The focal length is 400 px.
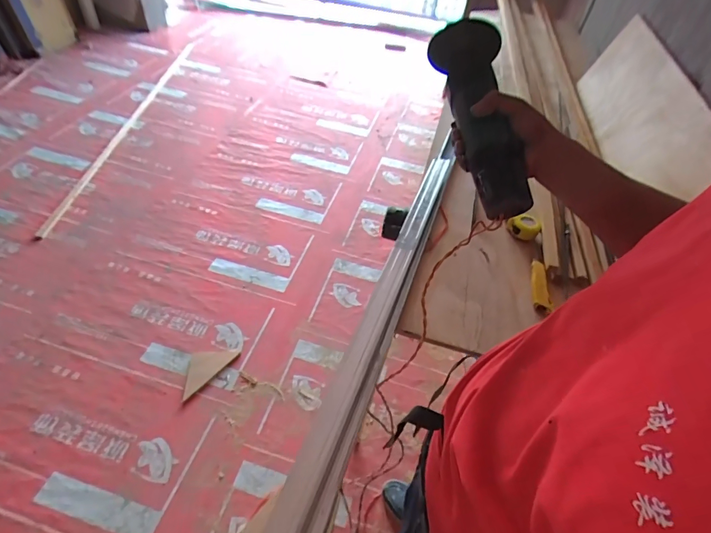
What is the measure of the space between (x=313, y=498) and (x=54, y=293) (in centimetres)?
198.9

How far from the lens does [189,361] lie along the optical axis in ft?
5.71

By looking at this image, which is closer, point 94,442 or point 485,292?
point 485,292

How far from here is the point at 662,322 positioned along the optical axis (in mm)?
251

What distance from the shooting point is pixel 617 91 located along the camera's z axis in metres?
1.26

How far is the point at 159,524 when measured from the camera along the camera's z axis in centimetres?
127.3

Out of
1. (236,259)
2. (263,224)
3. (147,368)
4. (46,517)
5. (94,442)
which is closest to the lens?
(46,517)

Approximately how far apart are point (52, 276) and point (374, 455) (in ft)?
5.97

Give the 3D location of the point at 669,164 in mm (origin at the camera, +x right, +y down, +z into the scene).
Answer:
(707, -229, 898)

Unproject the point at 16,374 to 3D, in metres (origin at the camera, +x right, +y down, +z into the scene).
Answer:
(-1.357, 0.432, 1.620)

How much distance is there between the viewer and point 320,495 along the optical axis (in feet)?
1.94

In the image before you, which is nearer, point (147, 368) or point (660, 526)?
point (660, 526)

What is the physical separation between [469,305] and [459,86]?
47.4 cm

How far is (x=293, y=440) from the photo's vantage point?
4.977 feet

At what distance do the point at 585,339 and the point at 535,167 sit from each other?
245 mm

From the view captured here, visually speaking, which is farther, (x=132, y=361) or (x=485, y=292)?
(x=132, y=361)

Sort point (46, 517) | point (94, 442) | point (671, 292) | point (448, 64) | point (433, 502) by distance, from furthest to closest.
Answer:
point (94, 442)
point (46, 517)
point (448, 64)
point (433, 502)
point (671, 292)

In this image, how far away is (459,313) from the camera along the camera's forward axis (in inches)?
32.67

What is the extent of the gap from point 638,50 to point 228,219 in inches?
88.31

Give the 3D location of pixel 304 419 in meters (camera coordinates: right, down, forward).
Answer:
(-0.201, 0.603, 1.582)

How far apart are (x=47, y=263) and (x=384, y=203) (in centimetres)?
194.6

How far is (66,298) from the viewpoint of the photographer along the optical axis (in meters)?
1.97

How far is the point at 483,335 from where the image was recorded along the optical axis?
2.622ft
